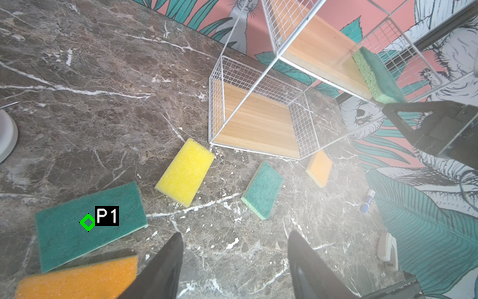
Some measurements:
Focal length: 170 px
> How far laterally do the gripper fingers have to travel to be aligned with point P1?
20.0cm left
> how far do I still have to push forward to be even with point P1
10.4cm
